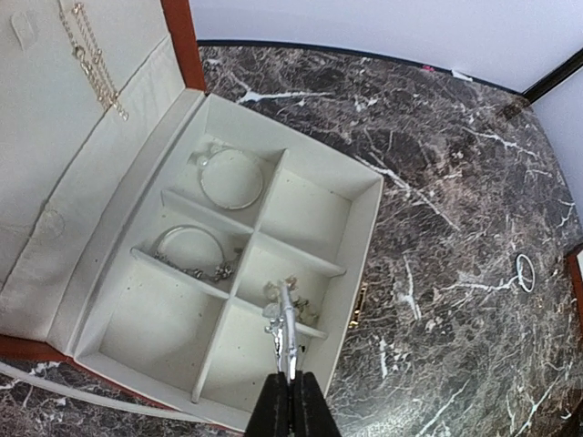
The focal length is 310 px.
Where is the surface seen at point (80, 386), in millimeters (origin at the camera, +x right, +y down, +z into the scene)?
(-164, 135, 191)

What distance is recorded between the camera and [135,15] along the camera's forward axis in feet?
0.47

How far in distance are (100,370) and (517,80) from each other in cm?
93.0

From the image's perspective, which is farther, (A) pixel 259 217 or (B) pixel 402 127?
(B) pixel 402 127

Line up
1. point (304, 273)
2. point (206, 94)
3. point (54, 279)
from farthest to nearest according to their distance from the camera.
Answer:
1. point (304, 273)
2. point (206, 94)
3. point (54, 279)

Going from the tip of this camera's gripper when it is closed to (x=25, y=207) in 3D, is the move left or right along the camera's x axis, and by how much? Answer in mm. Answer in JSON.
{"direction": "left", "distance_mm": 131}

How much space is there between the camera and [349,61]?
39.6cm

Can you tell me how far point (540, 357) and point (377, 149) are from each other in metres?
0.42

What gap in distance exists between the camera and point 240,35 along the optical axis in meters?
0.36

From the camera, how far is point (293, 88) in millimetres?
346

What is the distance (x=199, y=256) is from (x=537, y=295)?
1.657ft

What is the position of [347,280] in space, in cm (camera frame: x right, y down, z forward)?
(5.0, 4.8, 23.7)

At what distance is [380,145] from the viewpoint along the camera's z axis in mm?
358

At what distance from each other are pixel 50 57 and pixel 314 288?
0.835 ft

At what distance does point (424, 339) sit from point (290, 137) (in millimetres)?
247

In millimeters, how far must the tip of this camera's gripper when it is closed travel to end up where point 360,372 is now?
204

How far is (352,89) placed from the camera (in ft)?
1.23

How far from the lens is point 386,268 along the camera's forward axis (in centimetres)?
30.6

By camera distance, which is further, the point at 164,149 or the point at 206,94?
the point at 206,94

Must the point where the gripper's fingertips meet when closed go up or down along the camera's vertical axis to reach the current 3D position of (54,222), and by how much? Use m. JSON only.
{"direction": "up", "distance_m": 0.052}

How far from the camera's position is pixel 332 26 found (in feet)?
1.25

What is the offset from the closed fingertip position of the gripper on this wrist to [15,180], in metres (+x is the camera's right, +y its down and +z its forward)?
(-0.128, -0.072, 0.016)

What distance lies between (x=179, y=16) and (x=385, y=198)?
0.27 m

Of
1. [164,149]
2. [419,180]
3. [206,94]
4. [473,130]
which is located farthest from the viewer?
[473,130]

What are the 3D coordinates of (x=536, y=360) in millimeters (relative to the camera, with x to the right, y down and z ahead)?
(393, 219, 339)

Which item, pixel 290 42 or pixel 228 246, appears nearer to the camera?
pixel 228 246

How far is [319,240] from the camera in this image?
28.7cm
